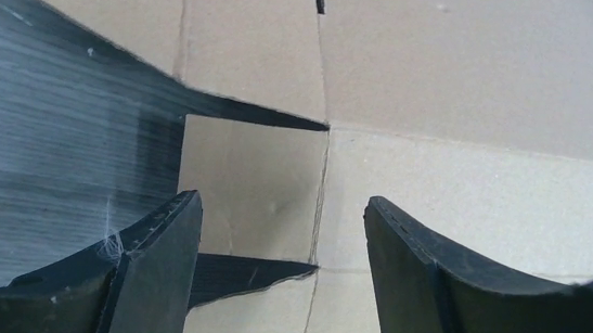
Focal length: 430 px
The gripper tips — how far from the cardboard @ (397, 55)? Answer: 106 mm
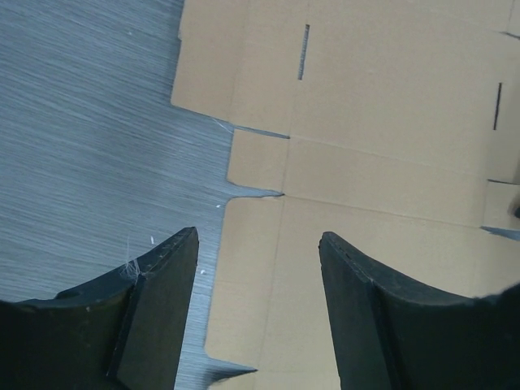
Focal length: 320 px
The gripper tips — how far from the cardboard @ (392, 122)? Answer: 275 mm
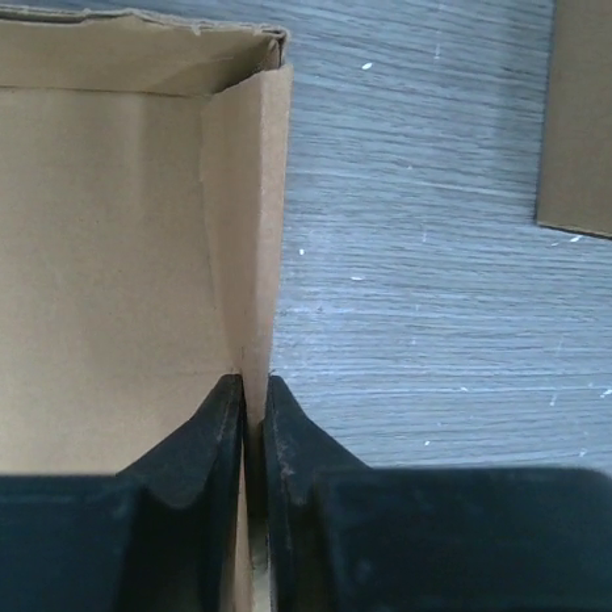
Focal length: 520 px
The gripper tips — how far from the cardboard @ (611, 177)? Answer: 120 mm
